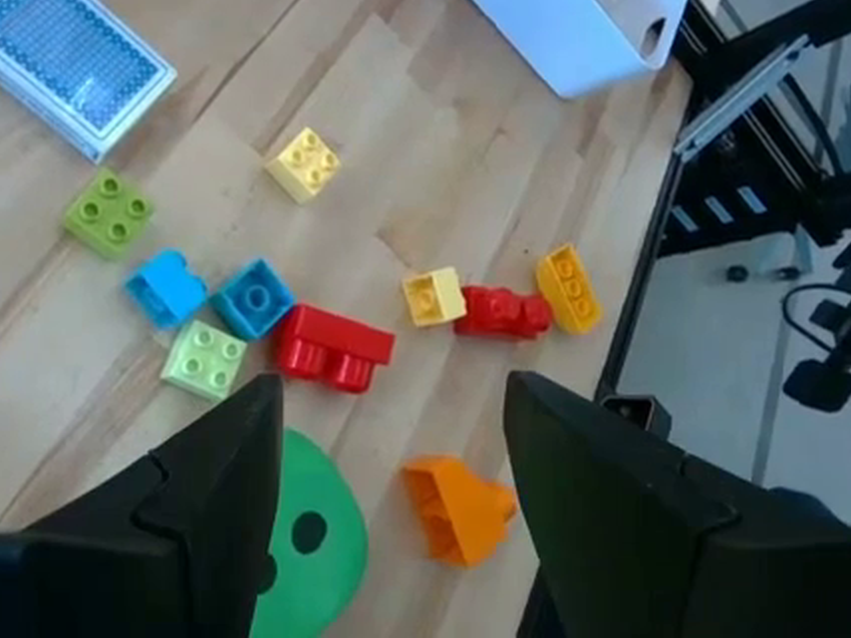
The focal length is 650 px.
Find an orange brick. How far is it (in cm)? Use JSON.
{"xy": [457, 505], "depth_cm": 38.0}
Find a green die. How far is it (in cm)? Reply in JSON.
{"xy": [305, 539], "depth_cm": 27.5}
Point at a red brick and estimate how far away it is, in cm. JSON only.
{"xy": [335, 343], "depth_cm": 35.6}
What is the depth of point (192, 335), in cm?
32.7
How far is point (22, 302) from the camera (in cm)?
30.6
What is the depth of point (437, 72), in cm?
48.2
